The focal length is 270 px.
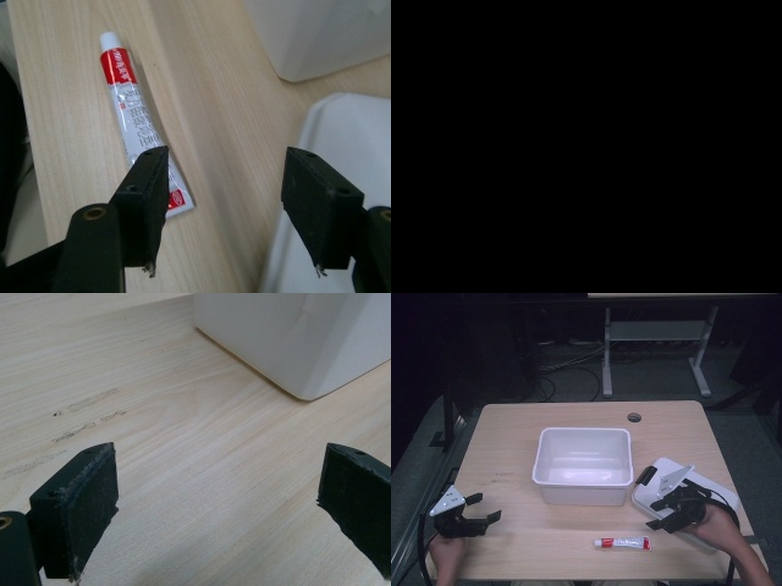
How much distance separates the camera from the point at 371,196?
0.441 ft

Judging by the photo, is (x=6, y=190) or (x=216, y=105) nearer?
(x=216, y=105)

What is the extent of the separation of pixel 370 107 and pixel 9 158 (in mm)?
303

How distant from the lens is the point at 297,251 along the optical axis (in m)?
0.135

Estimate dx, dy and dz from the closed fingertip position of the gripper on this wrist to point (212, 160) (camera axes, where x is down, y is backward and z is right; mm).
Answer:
(3, -62, 0)

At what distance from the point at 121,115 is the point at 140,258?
4.46 inches

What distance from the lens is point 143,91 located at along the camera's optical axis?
19.3 cm

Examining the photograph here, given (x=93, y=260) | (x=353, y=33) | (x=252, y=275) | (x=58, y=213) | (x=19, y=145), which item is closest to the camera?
(x=93, y=260)

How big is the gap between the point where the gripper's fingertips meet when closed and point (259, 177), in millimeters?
66

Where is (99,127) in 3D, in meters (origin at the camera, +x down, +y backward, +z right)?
(-0.013, -0.188, -0.067)

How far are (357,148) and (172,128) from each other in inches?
4.40

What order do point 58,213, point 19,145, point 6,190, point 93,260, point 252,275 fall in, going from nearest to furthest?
point 93,260 < point 252,275 < point 58,213 < point 6,190 < point 19,145

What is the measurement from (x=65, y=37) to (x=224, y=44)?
12.6 centimetres

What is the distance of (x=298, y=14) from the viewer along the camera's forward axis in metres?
0.123

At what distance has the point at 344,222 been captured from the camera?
0.068 metres

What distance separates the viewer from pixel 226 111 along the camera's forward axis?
0.599 feet

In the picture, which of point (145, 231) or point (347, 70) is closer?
point (145, 231)

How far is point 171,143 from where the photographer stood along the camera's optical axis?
180 mm

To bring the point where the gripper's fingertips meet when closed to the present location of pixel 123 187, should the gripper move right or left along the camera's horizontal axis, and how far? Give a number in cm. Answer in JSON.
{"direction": "left", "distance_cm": 3.0}

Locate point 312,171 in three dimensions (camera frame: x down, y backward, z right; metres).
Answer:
(0.008, -0.079, 0.035)

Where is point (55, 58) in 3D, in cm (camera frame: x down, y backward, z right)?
(-6.9, -20.7, -10.9)

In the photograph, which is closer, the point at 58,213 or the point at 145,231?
the point at 145,231

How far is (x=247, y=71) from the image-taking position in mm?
188

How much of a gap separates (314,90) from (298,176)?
11.6 centimetres

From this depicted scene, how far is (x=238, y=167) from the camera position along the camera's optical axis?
0.563 ft

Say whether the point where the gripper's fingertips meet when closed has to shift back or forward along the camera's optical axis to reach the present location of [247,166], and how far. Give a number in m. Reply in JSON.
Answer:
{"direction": "forward", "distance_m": 0.059}

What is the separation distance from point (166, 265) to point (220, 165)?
7.0cm
